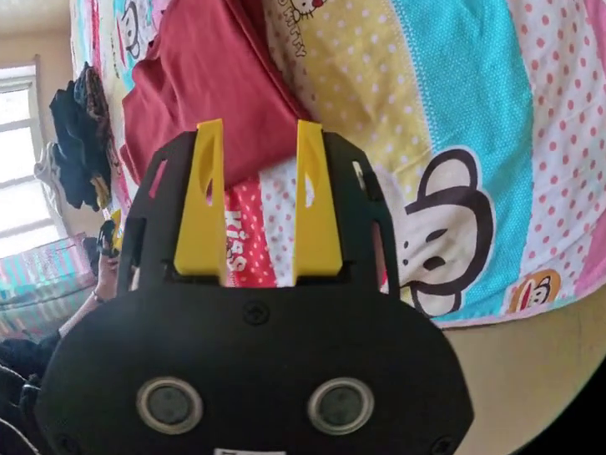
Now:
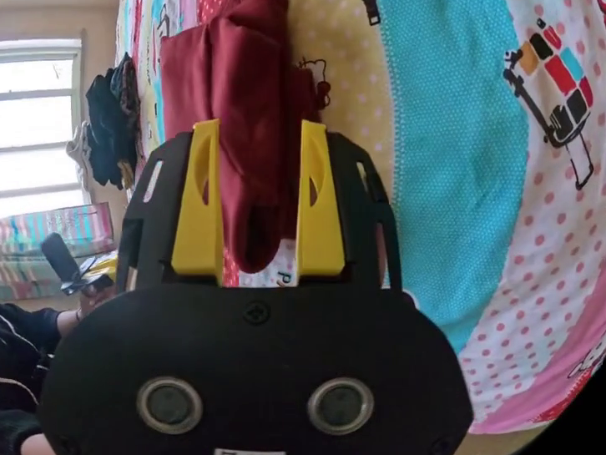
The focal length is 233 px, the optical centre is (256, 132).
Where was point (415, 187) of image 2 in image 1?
[423, 37]
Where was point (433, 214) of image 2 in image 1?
[449, 54]
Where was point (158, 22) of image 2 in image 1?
[122, 13]
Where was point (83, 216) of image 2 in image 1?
[62, 251]
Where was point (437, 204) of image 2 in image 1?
[448, 43]
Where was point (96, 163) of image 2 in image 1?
[67, 183]
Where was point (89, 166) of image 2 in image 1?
[61, 187]
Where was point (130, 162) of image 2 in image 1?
[103, 175]
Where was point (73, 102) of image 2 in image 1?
[33, 132]
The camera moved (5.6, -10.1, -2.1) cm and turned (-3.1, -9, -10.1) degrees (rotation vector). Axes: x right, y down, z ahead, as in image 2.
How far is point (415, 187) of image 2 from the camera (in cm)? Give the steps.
In image 1: (423, 37)
Lens distortion: too large to triangulate
Depth by eye ~ 15.0 cm
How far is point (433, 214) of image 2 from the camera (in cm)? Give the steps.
In image 1: (449, 54)
Lens distortion: too large to triangulate
Depth by eye ~ 13.7 cm
